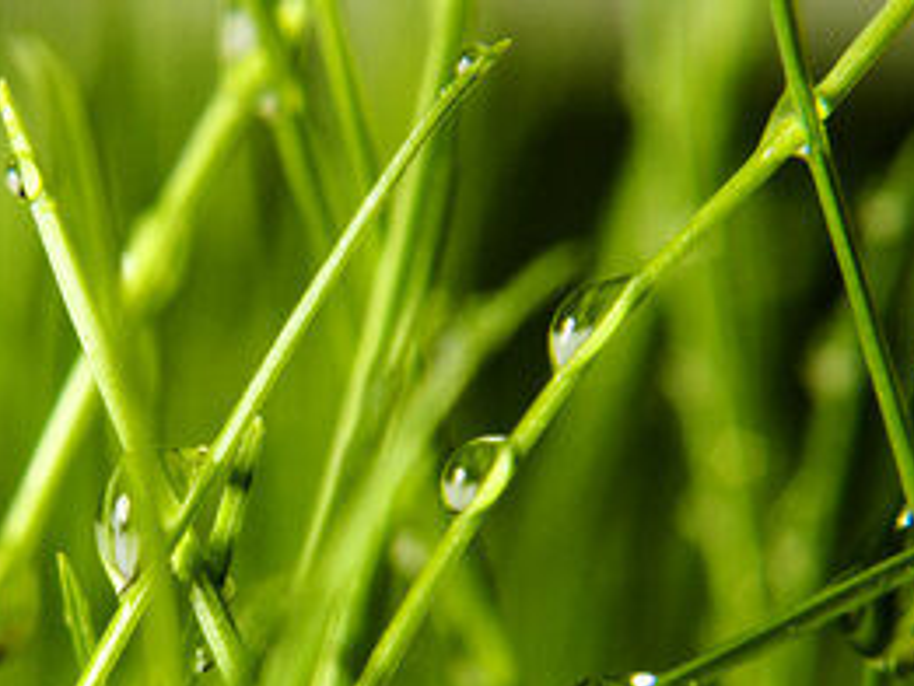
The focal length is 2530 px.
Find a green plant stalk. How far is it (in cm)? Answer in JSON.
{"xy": [96, 341], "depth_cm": 7.7}
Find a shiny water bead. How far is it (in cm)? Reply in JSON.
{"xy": [117, 533], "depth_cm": 8.1}
